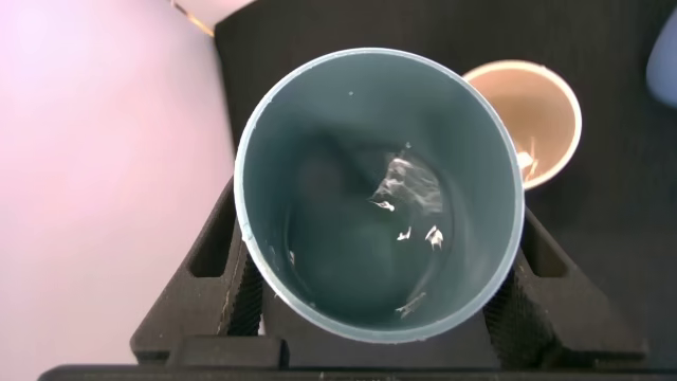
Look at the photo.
Guess how far the spot at pixel (561, 57) is from the lens. Tell me briefly. Maybe 29.0 centimeters.
Could you estimate how far the spot at pixel (570, 124) is from the camera? Answer in a sentence. The camera is 19.7 centimeters from the spot at pixel (570, 124).
From where this photo was taken, how far away is the spot at pixel (224, 148)? Tell me briefly. Estimated at 40.0 centimeters.
What distance is the spot at pixel (514, 318) from the camera at? Tell me briefly. Looks like 8.1 centimeters.
Work out how far the spot at pixel (150, 46) is from the camera's viewpoint. Answer in a sentence. It's roughly 35.6 centimeters from the lens.
Estimate how far from the lens the spot at pixel (130, 165) is. Tell me briefly. Close to 28.9 centimeters.
